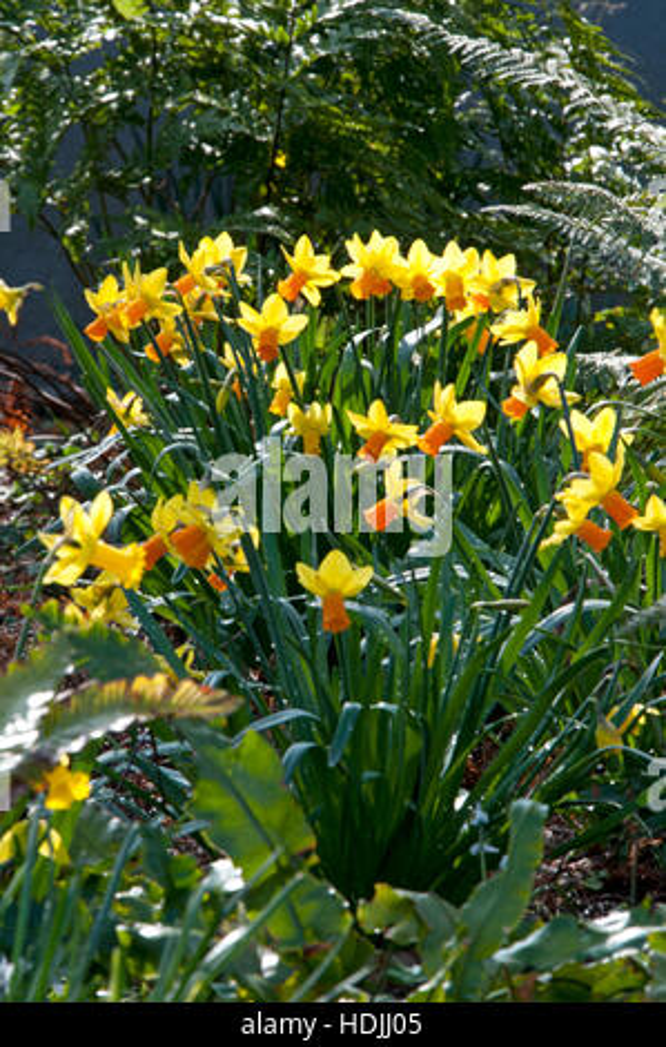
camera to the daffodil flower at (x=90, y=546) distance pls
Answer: 4.1 feet.
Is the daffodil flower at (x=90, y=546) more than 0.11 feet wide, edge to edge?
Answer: Yep.
